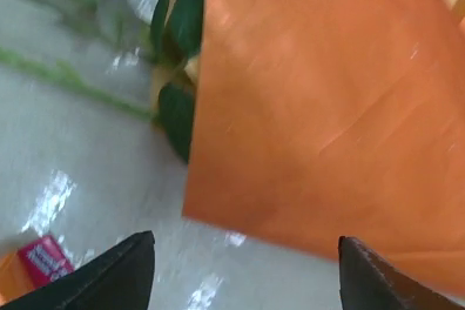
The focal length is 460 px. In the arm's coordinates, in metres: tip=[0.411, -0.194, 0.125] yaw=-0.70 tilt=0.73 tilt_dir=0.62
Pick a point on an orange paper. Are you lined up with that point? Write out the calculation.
Orange paper: at (352, 116)
Going straight down, the gripper lands at: (228, 216)
Error right in the image ≈ 0.046 m
Error up in the image ≈ 0.041 m
Image right, in the arm's axes = (cos(yaw), sin(yaw)) = (cos(-0.70), sin(-0.70)) = (0.765, -0.644)
Image up, in the arm's axes = (-sin(yaw), cos(yaw)) = (0.644, 0.765)
Move = error right × image right + error up × image up = 0.046 × (0.765, -0.644) + 0.041 × (0.644, 0.765) = (0.062, 0.002) m
Target = tip + move = (0.411, -0.194) + (0.062, 0.002) = (0.473, -0.192) m
Length of the move = √(0.062² + 0.002²) = 0.062 m
Lined up (within 0.02 m)? 0.062 ≥ 0.02, so no
